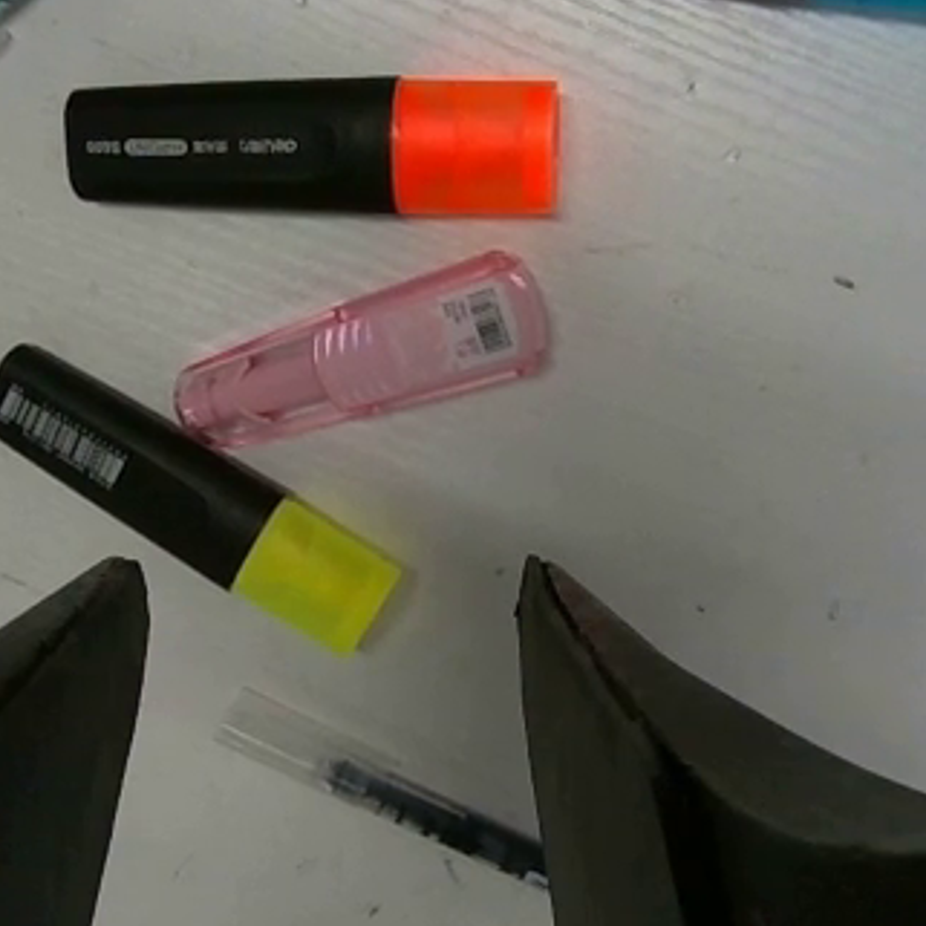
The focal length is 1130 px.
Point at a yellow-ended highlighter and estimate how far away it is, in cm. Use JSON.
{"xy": [214, 514], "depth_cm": 25.9}
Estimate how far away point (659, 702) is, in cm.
9.7
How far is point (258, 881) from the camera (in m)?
0.30
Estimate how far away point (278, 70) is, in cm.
24.2
